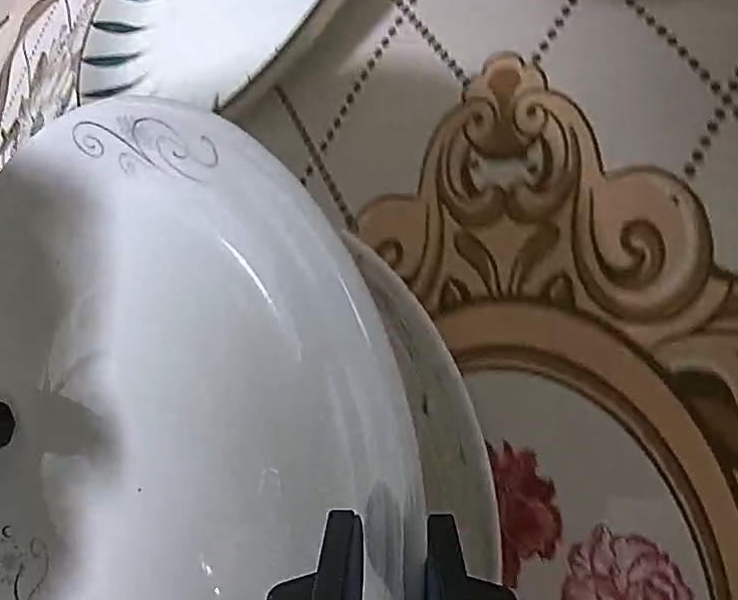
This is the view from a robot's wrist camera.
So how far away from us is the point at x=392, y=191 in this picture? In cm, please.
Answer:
approx. 19.3 centimetres
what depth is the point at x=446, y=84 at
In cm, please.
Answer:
approx. 18.8 centimetres
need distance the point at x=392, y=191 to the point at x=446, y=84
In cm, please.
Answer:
approx. 3.9 centimetres
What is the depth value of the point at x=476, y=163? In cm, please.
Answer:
approx. 17.8 centimetres
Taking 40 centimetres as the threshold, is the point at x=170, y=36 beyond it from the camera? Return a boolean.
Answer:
false
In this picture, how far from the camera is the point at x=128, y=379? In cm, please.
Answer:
approx. 19.0 centimetres
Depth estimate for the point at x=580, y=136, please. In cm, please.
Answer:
approx. 16.1 centimetres
